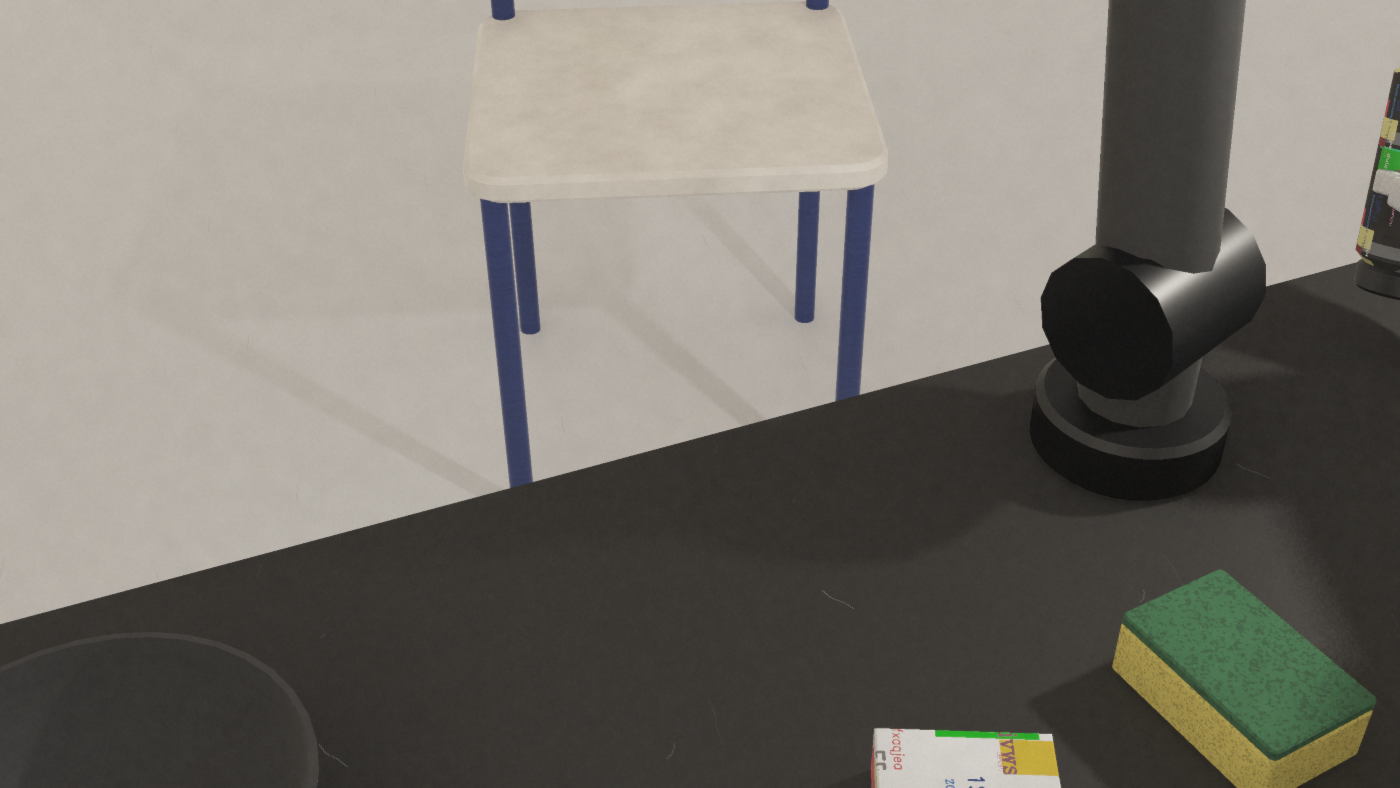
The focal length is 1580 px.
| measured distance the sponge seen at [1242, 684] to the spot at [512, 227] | 152.3 cm |
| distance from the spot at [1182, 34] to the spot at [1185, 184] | 7.4 cm |
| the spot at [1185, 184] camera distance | 73.7 cm |
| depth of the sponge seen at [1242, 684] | 67.4 cm |
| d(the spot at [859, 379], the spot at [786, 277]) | 52.5 cm |
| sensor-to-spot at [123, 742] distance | 67.4 cm |
